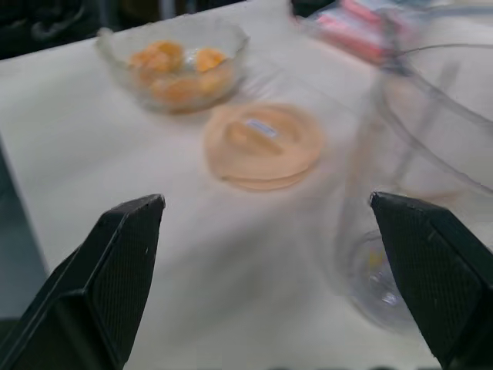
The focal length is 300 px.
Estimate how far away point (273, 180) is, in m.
0.308
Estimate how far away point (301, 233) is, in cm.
26.4
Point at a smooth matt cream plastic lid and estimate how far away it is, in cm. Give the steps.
Pixel: (263, 146)
Edges: (204, 146), (323, 146)
Apparent size = 323 - 204 = 119 px
Real size ≈ 13.2 cm
Depth = focal length * real size / apparent size = 300 * 13.2 / 119 = 33.3 cm
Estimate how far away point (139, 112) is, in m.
0.389
